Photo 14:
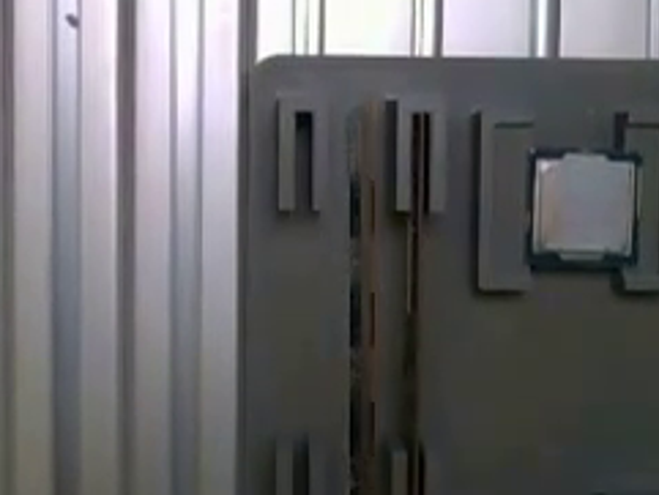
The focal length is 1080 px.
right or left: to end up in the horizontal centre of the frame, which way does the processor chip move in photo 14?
left
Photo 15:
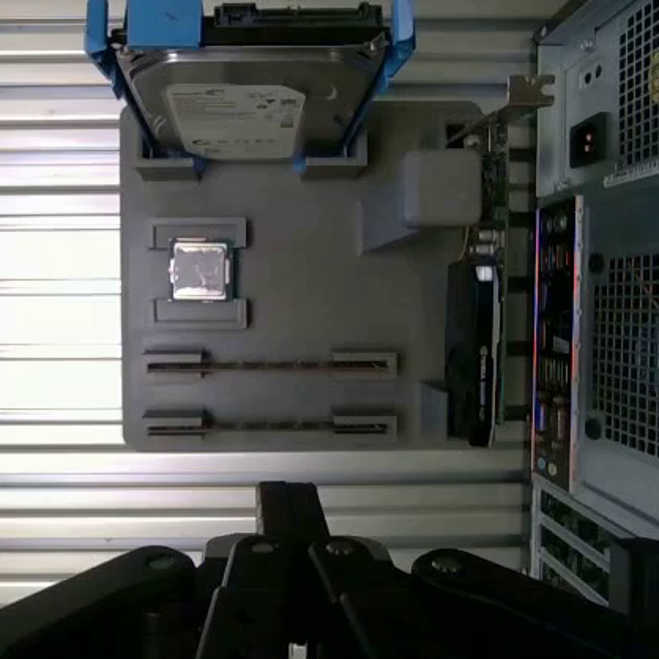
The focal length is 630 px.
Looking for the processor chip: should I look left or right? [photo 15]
left
